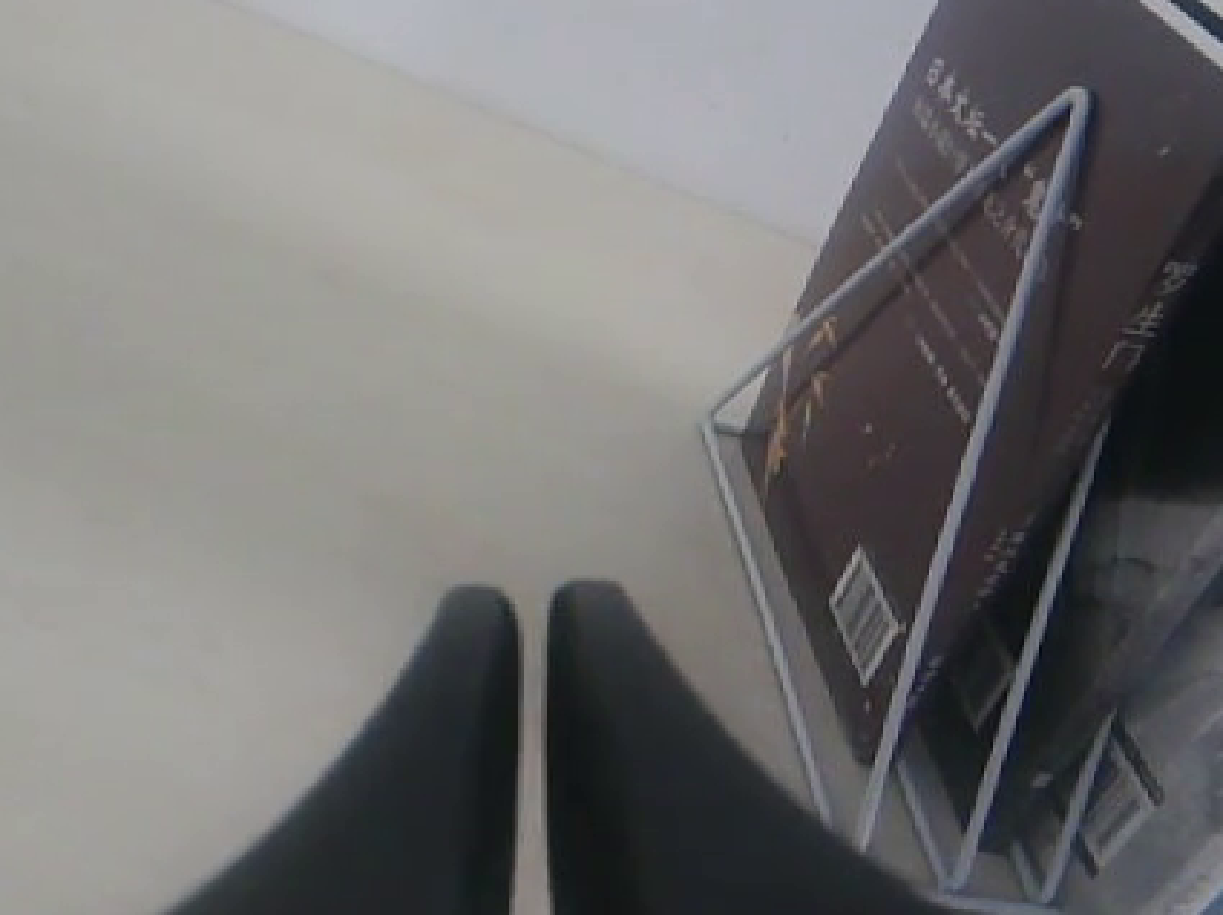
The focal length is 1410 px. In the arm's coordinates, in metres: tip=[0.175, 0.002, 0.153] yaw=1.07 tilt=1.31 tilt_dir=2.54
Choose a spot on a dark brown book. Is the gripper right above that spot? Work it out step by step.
Dark brown book: at (1002, 297)
Going straight down, the gripper lands: below the image
Error right in the image ≈ 0.155 m
Error up in the image ≈ 0.238 m
Image right, in the arm's axes = (cos(yaw), sin(yaw)) = (cos(1.07), sin(1.07)) = (0.480, 0.877)
Image up, in the arm's axes = (-sin(yaw), cos(yaw)) = (-0.877, 0.480)
Move = error right * image right + error up * image up = 0.155 * (0.480, 0.877) + 0.238 * (-0.877, 0.480) = (-0.134, 0.250) m
New position = tip + move = (0.175, 0.002) + (-0.134, 0.250) = (0.041, 0.252) m
Distance to move = sqrt((-0.134)^2 + 0.250^2) = 0.284 m
Lined up (within 0.02 m)? 0.284 >= 0.02, so no
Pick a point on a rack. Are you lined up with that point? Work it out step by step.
Rack: at (985, 430)
Going straight down, the gripper lands: below the image
Error right in the image ≈ 0.157 m
Error up in the image ≈ 0.210 m
Image right, in the arm's axes = (cos(yaw), sin(yaw)) = (cos(1.07), sin(1.07)) = (0.480, 0.877)
Image up, in the arm's axes = (-sin(yaw), cos(yaw)) = (-0.877, 0.480)
Move = error right * image right + error up * image up = 0.157 * (0.480, 0.877) + 0.210 * (-0.877, 0.480) = (-0.109, 0.238) m
New position = tip + move = (0.175, 0.002) + (-0.109, 0.238) = (0.066, 0.240) m
Distance to move = sqrt((-0.109)^2 + 0.238^2) = 0.262 m
Lined up (within 0.02 m)? 0.262 >= 0.02, so no
